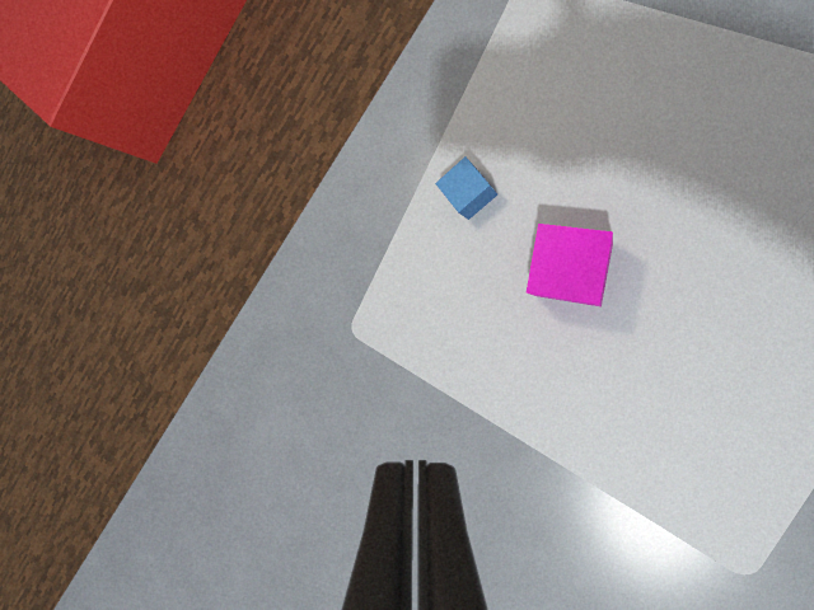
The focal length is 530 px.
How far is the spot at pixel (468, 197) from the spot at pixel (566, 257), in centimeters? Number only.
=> 10.3
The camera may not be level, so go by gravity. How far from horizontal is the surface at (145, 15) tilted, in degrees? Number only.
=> 90
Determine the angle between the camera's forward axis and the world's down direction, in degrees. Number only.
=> 22
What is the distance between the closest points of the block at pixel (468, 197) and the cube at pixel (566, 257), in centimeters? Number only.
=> 5.8
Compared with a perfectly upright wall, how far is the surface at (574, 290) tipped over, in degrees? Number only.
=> 90
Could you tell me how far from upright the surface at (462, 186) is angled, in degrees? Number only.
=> 90
